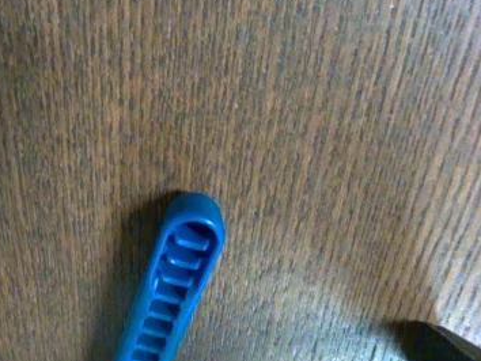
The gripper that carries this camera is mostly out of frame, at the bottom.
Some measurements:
The camera is separated from the blue toothbrush @ (x=189, y=243) by 7cm.
From the hand camera's perspective, the blue toothbrush @ (x=189, y=243) is offset from the gripper centerline by 3cm up.
